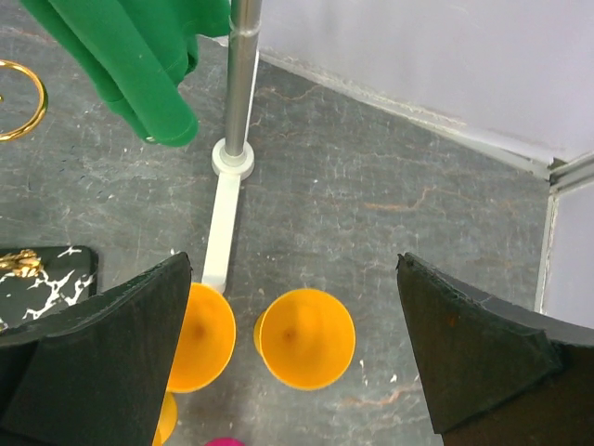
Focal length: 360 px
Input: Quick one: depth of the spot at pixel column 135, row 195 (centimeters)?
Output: 48.3 cm.
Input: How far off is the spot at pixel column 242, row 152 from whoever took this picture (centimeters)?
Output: 48.3 cm.
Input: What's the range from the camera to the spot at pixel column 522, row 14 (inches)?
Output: 15.7 in.
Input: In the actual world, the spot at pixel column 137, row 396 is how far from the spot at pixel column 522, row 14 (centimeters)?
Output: 50.4 cm.
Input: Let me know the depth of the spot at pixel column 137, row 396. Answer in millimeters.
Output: 101 mm.
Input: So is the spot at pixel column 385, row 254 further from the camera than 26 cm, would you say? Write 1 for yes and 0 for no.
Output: 1
